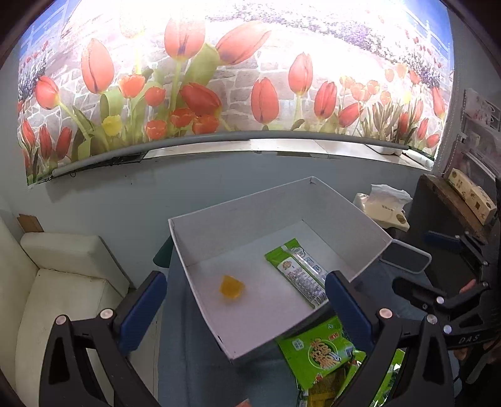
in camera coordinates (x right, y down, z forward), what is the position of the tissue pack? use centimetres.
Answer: (31.6, -2.1, 35.8)
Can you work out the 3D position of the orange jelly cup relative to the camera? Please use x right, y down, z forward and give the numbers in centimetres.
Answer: (-2.5, 11.2, 28.8)
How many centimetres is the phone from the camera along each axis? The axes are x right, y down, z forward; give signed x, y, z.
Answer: (34.7, 9.3, 30.8)
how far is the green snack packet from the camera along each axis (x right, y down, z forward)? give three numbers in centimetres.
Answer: (9.1, 9.6, 31.8)
